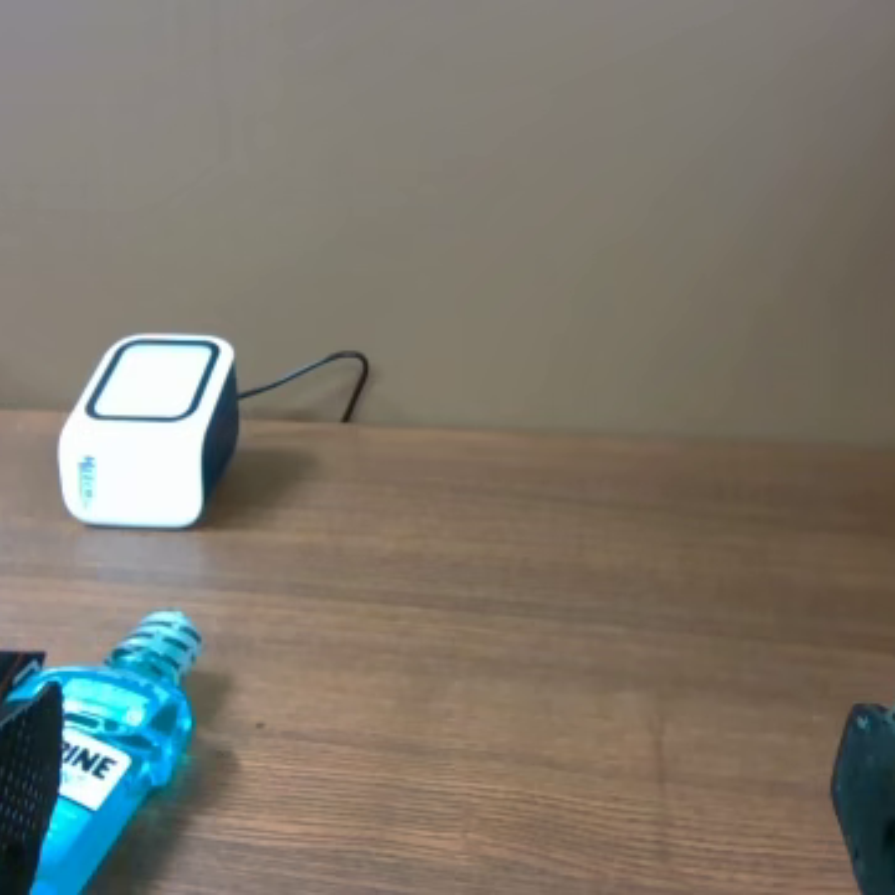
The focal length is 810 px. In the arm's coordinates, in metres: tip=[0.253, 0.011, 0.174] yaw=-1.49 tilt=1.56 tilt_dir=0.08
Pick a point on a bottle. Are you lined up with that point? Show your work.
Bottle: at (125, 704)
Spot straight below the gripper: below the image
Error right in the image ≈ -0.120 m
Error up in the image ≈ 0.162 m
Image right, in the arm's axes = (cos(yaw), sin(yaw)) = (cos(-1.49), sin(-1.49)) = (0.081, -0.997)
Image up, in the arm's axes = (-sin(yaw), cos(yaw)) = (0.997, 0.081)
Move = error right × image right + error up × image up = -0.120 × (0.081, -0.997) + 0.162 × (0.997, 0.081) = (0.152, 0.133) m
Target = tip + move = (0.253, 0.011) + (0.152, 0.133) = (0.405, 0.144) m
Distance to move = √(0.152² + 0.133²) = 0.202 m
Lined up (within 0.02 m)? 0.202 ≥ 0.02, so no
